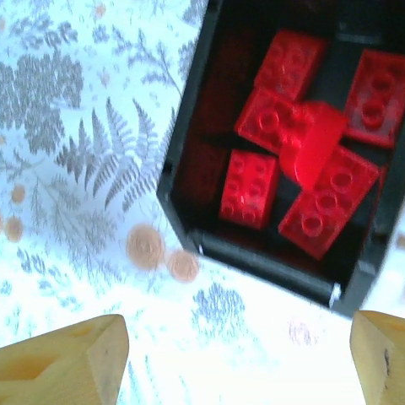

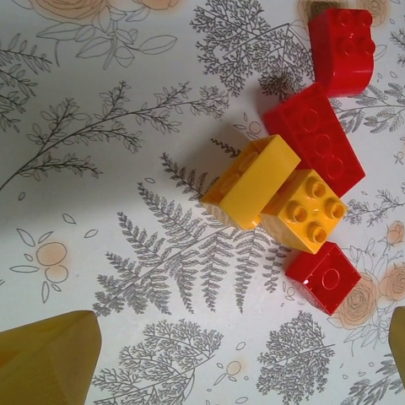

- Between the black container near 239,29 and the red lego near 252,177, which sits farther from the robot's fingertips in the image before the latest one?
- The black container
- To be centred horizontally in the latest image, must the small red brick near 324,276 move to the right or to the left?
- Left
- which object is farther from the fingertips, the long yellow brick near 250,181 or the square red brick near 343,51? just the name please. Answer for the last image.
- The square red brick
